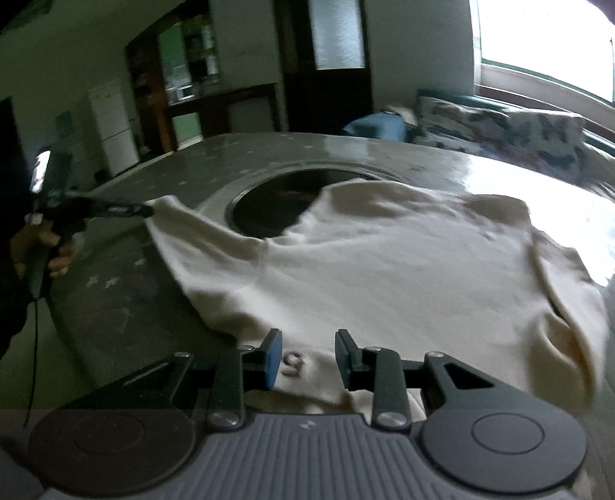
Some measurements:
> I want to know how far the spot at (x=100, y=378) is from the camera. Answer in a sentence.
The distance from the camera to the spot at (x=100, y=378) is 18.1 centimeters.
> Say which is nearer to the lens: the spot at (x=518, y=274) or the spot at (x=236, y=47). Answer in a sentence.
Of the spot at (x=236, y=47) and the spot at (x=518, y=274), the one nearer the lens is the spot at (x=518, y=274).
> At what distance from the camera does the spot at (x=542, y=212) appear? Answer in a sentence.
The distance from the camera to the spot at (x=542, y=212) is 32.2 centimeters.
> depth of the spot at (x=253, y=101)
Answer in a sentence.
The spot at (x=253, y=101) has a depth from the camera of 242.9 centimeters.
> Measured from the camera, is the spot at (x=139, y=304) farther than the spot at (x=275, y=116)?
No
